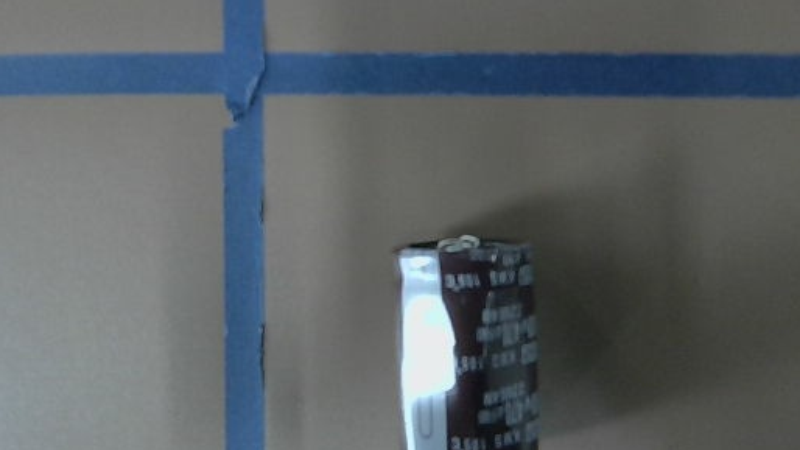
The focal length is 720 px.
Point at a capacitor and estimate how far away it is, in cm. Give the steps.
Pixel: (467, 351)
Edge pixels: (400, 370), (536, 367)
Size in pixels = √((536 − 400)² + (370 − 367)²) = 136 px
Real size ≈ 2.8 cm
Distance from the camera = focal length × real size ÷ size in pixels = 720 × 2.8 ÷ 136 = 14.8 cm
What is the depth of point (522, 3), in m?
0.166
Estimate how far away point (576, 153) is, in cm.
16.7
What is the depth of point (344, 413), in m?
0.177
